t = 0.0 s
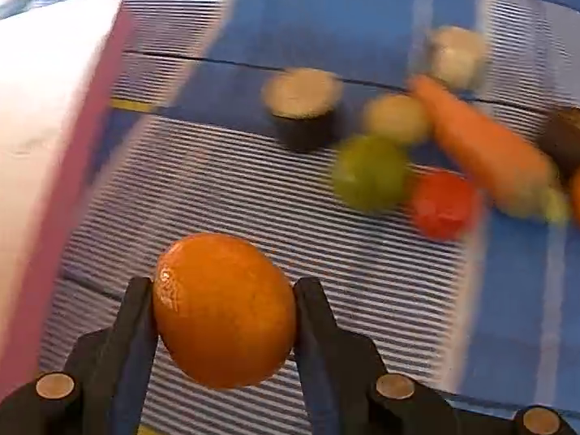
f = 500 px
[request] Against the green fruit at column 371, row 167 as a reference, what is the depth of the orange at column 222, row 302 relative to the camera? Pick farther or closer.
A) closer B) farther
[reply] A)
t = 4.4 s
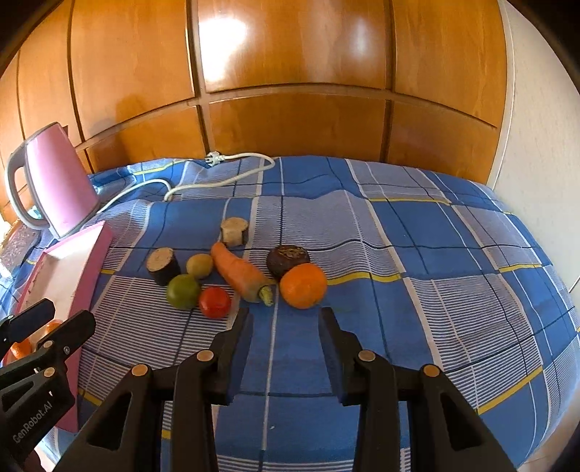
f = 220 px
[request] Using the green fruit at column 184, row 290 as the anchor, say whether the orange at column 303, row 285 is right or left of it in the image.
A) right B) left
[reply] A)
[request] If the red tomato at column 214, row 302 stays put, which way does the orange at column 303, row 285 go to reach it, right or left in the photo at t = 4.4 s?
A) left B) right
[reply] A)
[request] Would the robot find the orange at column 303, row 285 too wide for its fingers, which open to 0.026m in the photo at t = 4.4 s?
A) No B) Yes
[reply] B)
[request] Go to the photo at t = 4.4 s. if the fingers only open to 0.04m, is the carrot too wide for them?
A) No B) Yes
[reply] A)
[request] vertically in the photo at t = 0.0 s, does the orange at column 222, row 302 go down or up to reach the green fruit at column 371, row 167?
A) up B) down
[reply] A)
